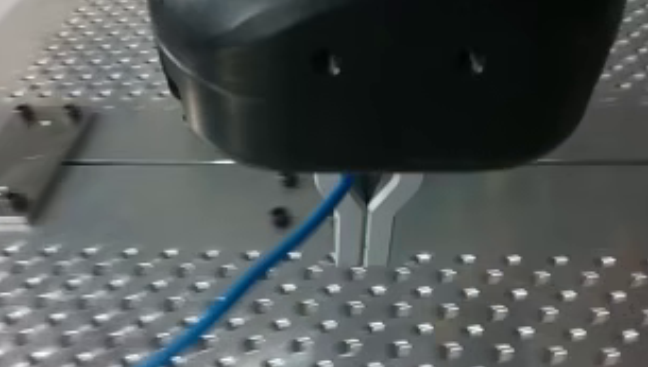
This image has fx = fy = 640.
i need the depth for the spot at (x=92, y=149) Close to 37.5 cm.
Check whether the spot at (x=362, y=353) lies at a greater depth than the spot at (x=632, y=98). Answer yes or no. No
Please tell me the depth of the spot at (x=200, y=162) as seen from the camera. Roughly 36.0 cm.
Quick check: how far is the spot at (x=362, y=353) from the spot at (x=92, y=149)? It's about 21.0 cm.
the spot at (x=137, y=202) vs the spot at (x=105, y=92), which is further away The spot at (x=105, y=92) is further.
